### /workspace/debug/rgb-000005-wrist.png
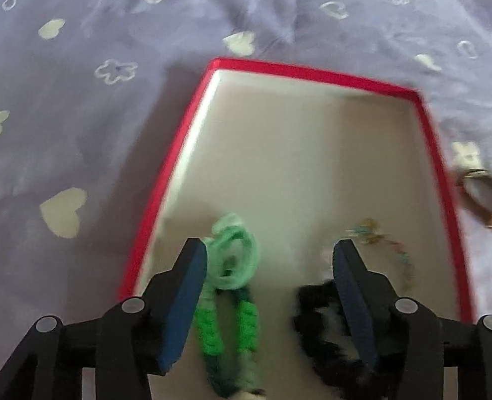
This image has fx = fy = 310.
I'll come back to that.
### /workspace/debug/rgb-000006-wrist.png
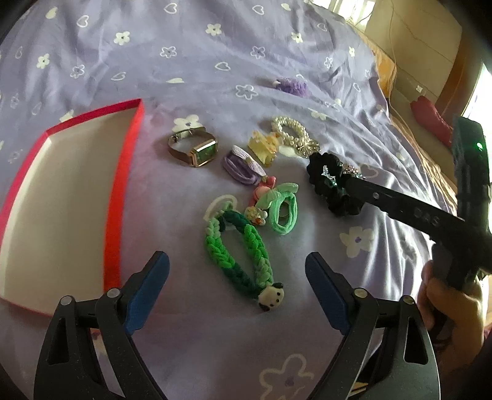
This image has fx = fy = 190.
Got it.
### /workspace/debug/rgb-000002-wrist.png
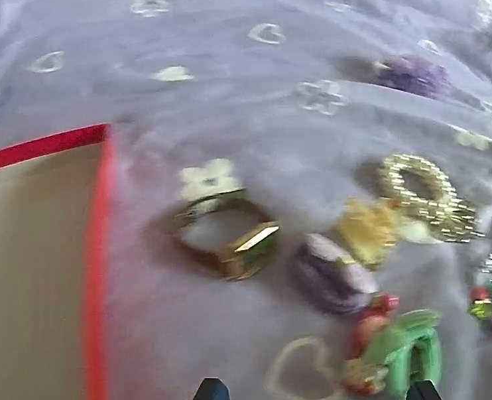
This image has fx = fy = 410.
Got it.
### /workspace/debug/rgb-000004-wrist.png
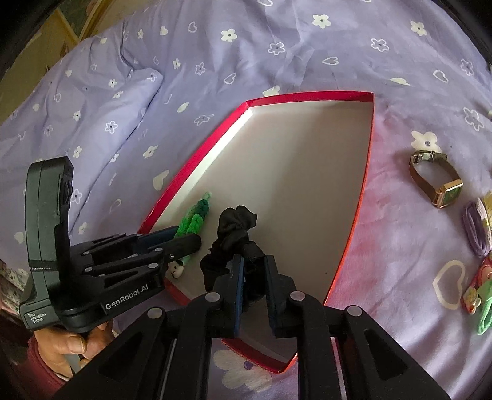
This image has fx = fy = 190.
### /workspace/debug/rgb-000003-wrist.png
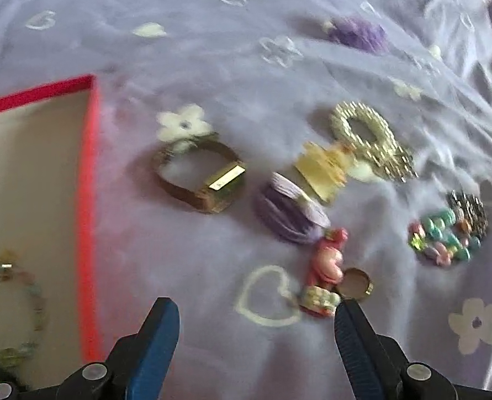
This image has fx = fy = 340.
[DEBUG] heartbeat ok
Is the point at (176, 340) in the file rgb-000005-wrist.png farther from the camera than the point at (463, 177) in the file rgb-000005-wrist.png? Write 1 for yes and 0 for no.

0

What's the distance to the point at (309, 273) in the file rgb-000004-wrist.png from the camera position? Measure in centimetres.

Approximately 12.0 cm.

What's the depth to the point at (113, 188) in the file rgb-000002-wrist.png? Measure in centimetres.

It's 27.9 cm away.

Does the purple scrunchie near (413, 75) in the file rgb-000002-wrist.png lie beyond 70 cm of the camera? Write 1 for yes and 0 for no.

0

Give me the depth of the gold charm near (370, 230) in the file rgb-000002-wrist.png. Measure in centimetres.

Its depth is about 23.0 cm.

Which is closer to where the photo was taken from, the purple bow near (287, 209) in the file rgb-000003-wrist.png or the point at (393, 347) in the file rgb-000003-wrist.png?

Pretty sure it's the point at (393, 347) in the file rgb-000003-wrist.png.

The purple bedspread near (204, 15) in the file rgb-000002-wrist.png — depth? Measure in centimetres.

Approximately 46.2 cm.

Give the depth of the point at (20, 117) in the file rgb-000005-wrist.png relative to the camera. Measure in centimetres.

Depth: 22.8 cm.

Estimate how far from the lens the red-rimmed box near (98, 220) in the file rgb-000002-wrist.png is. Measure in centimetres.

The red-rimmed box near (98, 220) in the file rgb-000002-wrist.png sits about 22.1 cm away.

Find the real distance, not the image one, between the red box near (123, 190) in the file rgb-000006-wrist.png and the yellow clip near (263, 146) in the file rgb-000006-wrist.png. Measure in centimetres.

It's about 15.8 cm.

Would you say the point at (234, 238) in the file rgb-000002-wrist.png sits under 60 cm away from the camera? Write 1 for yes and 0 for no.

1

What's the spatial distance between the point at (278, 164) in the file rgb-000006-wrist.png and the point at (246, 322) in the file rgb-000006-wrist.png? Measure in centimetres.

Just about 17.9 cm.

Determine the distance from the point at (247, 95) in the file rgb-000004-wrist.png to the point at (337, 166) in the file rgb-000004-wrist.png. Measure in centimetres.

Around 27.2 cm, point to point.

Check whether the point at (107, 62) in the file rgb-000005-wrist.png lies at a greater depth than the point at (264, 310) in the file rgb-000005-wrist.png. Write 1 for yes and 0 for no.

1

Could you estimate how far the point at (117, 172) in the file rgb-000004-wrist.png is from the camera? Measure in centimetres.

39.8 cm, roughly.

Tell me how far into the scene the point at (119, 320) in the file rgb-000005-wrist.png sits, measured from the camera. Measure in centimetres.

About 7.4 cm from the camera.

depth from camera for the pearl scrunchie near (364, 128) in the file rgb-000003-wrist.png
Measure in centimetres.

It's 28.5 cm away.

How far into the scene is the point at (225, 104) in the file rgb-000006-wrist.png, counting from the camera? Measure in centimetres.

The depth is 27.9 cm.

